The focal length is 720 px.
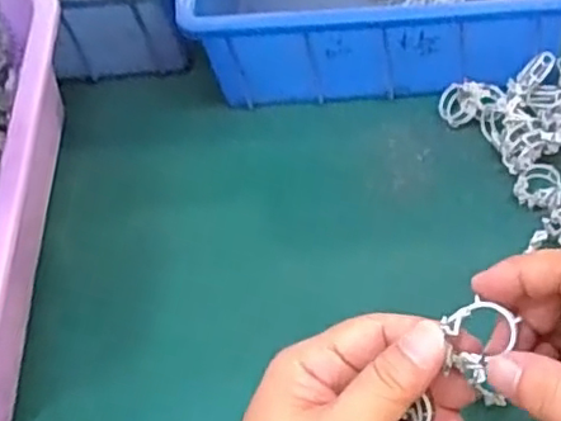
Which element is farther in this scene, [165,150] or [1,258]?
[165,150]

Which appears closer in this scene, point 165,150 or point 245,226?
point 245,226

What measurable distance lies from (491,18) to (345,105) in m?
0.112

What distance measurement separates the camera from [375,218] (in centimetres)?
43.4

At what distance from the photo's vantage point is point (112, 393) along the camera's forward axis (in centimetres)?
38.8

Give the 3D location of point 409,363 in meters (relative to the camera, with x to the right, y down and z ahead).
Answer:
(0.044, 0.053, 0.244)

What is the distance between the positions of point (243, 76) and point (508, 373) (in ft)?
1.001

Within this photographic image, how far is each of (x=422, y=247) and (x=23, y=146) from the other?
211 mm

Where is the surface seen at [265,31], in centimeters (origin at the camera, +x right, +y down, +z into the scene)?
(-0.5, -10.3, 45.4)

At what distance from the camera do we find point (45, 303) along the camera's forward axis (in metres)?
0.443

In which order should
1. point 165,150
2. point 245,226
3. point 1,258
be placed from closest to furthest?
point 1,258 < point 245,226 < point 165,150

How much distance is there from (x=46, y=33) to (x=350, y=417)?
1.031 feet

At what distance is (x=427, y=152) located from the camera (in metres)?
0.457

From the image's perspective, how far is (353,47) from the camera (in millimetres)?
457

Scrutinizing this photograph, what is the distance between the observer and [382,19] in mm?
442

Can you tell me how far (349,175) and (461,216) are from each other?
78 mm

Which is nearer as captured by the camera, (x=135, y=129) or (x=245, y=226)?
(x=245, y=226)

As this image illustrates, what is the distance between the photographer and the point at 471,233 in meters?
0.410

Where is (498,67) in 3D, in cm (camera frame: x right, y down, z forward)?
(13.6, -9.0, 44.8)

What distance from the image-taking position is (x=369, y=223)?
0.432 m

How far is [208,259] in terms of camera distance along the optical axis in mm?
432

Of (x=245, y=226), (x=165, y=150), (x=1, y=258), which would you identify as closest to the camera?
(x=1, y=258)
